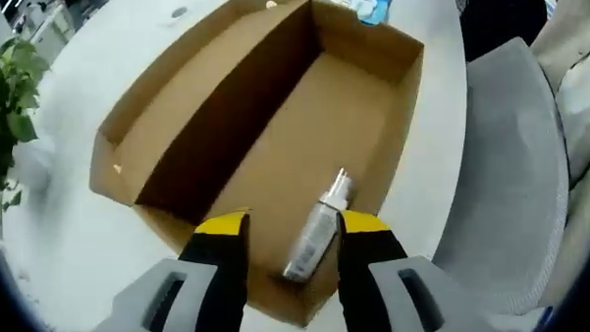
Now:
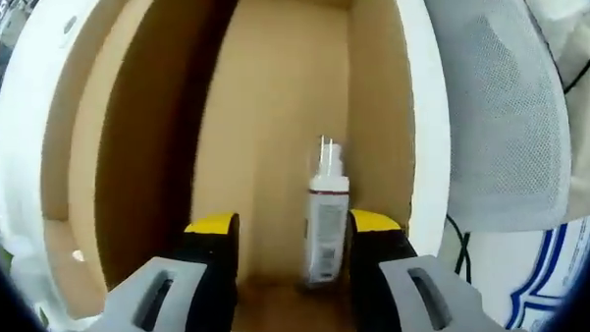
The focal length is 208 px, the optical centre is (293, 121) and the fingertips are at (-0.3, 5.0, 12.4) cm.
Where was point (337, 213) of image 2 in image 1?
[329, 223]
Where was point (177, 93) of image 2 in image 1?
[253, 106]
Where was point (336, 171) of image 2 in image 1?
[341, 194]
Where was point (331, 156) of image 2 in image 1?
[341, 184]
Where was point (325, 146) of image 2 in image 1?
[340, 176]
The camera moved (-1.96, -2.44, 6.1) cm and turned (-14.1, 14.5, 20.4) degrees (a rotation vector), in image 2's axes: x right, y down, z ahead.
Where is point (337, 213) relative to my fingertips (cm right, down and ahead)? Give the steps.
Match in image 1: (329, 223)
Lens distortion: small
Corrected for the turn = (329, 223) rotated by (14.1, -14.5, -20.4) degrees = (297, 156)
Parallax in y = 156 − 213 = -57 px
Pixels from centre = 156 − 121 = 35 px
Depth = (focal length × move down − pixels from centre × move ahead) / parallax = (208 × (-2.44) − 35 × 6.1) / (-57) = (-507.52 − 213.5) / (-57) = -721.02 / (-57) = 12.6 cm
Right of the camera ≈ 2.9 cm
Down from the camera ≈ 6.1 cm
Offset = (right, down, depth) − fingertips = (2.9, 6.1, 12.6) − (-0.3, 5.0, 12.4) = (3.2, 1.1, 0.2) cm
If I closed now, would that point be between the fingertips? maybe
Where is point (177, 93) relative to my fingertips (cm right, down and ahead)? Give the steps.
Match in image 1: (253, 106)
Lens distortion: too large to triangulate
Depth by eye ≈ 14.1 cm
Right of the camera ≈ -9.0 cm
Down from the camera ≈ -2.2 cm
Offset = (right, down, depth) − fingertips = (-9.0, -2.2, 14.1) − (-0.3, 5.0, 12.4) = (-8.7, -7.2, 1.7) cm
If I closed now, would that point be between the fingertips? no
